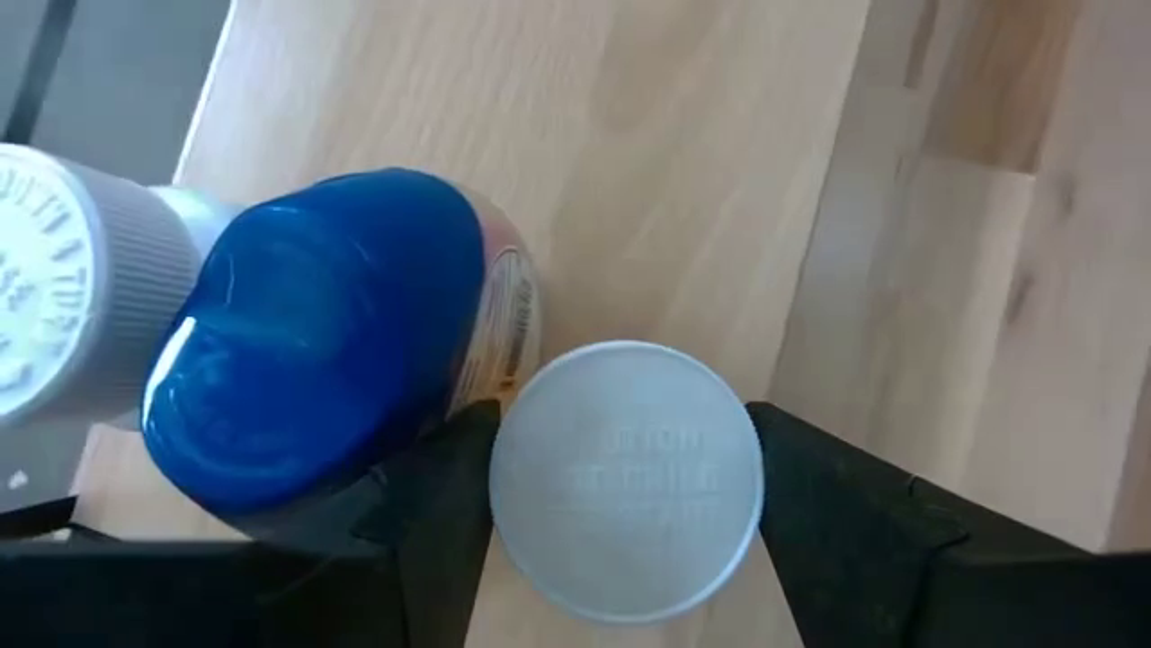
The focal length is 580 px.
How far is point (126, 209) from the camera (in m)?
0.091
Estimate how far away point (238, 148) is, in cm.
17.4
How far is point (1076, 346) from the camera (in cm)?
18.4
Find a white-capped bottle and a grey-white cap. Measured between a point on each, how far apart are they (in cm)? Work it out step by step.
White-capped bottle: pixel (65, 270), depth ≈ 8.3 cm
Grey-white cap: pixel (626, 477), depth ≈ 9.1 cm
Offset across the image ≈ 8.8 cm
Depth offset = 9.1 − 8.3 = 0.8 cm
Distance = √(offset across the image² + depth offset²) = √(8.8² + 0.8²) = 8.8 cm
